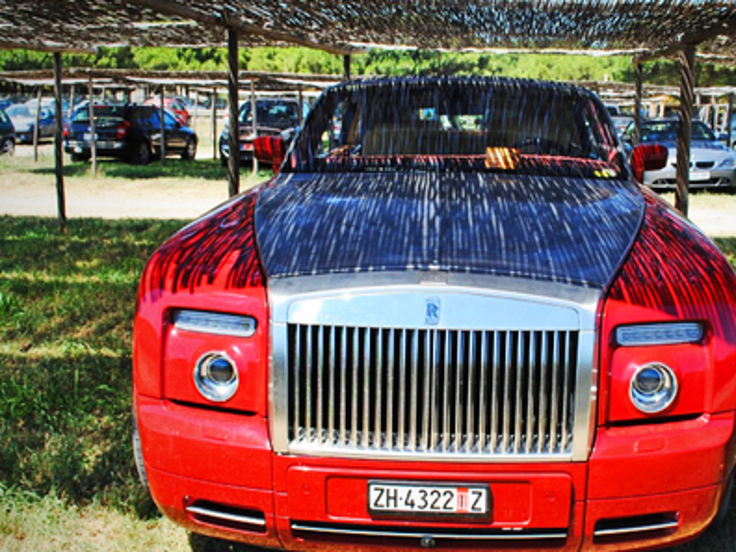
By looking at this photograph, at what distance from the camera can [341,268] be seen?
2527mm

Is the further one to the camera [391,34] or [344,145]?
[391,34]

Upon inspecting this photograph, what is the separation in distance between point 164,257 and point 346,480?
97 centimetres

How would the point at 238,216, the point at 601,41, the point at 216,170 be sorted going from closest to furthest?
the point at 238,216, the point at 601,41, the point at 216,170

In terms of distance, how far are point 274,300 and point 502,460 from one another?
2.69 ft

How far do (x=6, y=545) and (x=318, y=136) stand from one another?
2200 mm

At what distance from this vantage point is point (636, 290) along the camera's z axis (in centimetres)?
248

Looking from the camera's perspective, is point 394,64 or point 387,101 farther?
point 394,64

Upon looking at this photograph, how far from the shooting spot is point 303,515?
8.17 ft

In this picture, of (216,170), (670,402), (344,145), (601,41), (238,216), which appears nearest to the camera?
(670,402)

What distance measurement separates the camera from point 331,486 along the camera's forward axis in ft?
8.08

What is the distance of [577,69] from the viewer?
3125cm

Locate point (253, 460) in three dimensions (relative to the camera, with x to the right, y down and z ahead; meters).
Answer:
(-0.33, 0.54, 2.49)

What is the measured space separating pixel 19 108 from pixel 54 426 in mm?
32094

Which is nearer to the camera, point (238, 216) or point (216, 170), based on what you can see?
point (238, 216)

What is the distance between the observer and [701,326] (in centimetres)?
251

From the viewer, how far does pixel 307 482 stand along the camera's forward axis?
2.47 meters

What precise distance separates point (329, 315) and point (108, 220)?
1001 centimetres

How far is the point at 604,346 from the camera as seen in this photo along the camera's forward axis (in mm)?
2396

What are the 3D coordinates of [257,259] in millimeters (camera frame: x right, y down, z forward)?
(-345, -52, 2678)

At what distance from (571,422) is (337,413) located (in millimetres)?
688

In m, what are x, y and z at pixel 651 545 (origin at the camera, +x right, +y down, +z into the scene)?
(0.88, 0.84, 2.51)

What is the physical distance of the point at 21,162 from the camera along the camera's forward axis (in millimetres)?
23737
